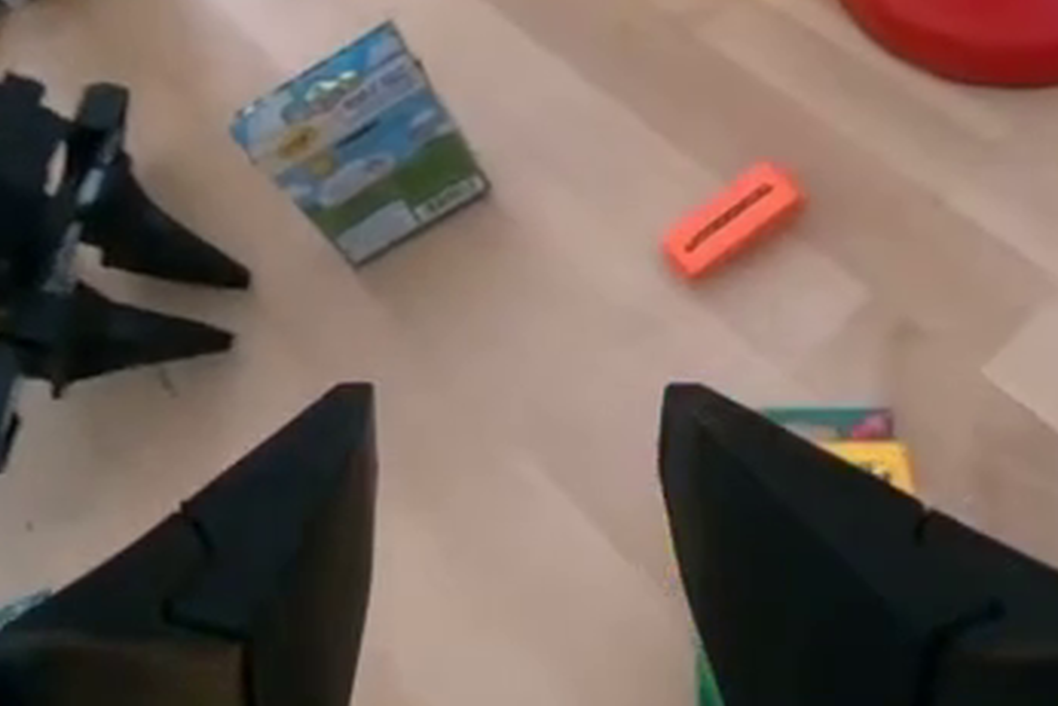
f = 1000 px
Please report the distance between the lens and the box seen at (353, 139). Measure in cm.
It's 39 cm away.
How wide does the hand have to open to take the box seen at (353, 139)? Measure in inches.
Just about 3 in.
